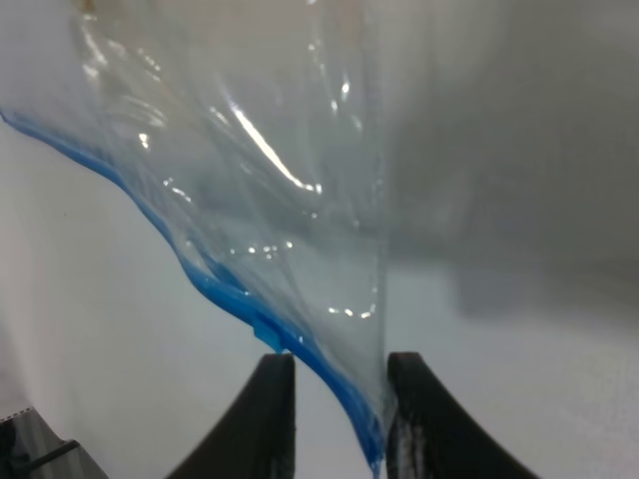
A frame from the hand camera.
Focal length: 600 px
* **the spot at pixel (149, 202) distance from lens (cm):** 23.3
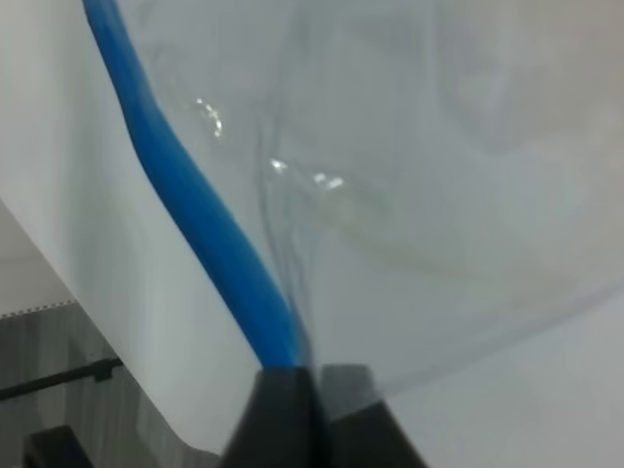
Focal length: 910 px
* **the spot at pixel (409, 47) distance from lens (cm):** 31.8
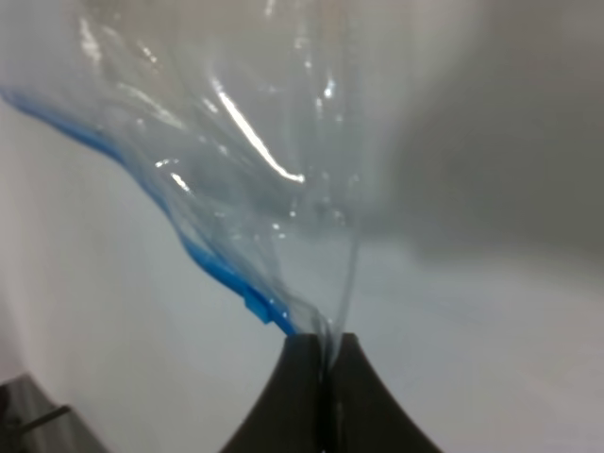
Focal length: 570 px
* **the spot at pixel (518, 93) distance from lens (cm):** 11.2
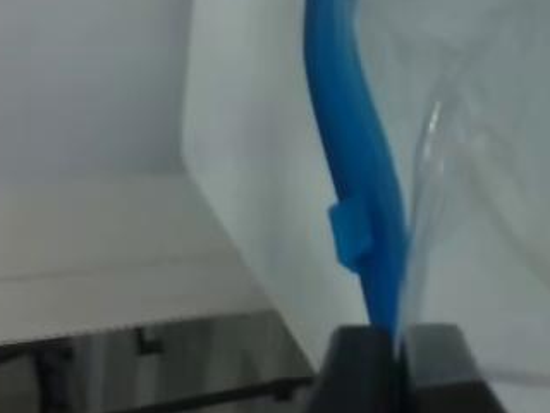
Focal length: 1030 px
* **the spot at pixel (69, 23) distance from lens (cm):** 77.6
